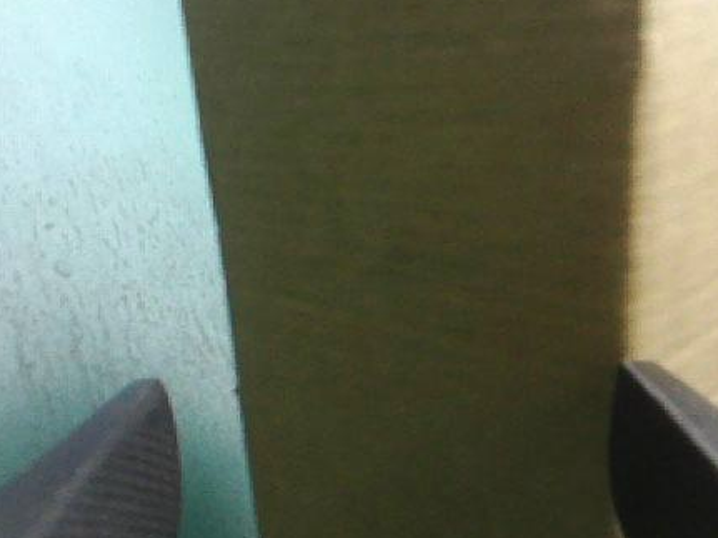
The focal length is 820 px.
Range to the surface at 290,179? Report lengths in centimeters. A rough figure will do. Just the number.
15
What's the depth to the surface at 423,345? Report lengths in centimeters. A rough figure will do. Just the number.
14
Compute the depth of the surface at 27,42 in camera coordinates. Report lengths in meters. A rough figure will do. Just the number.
0.48
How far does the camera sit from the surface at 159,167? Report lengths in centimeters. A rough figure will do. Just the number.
50
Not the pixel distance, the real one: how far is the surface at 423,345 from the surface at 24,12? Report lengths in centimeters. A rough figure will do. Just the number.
44
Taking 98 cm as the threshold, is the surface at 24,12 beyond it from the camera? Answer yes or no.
no
